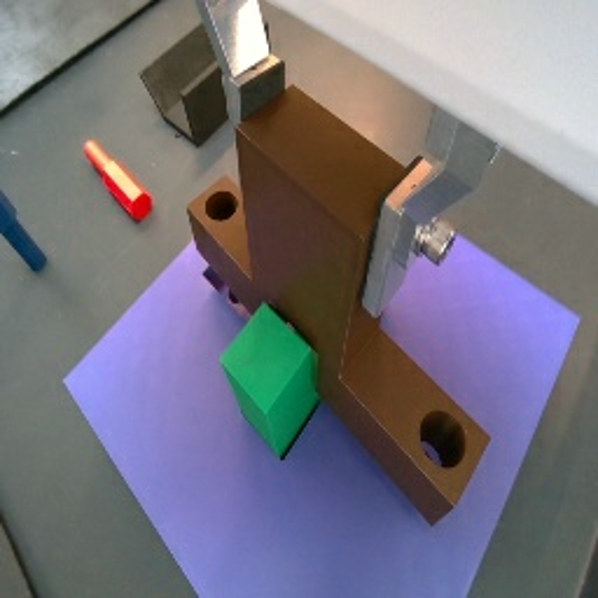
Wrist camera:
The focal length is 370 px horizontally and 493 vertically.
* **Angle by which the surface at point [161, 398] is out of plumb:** 90°
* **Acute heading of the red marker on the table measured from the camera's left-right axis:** 39°
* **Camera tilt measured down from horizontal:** 57°
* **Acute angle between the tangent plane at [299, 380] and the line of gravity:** 0°
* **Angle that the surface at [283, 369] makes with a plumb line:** 90°
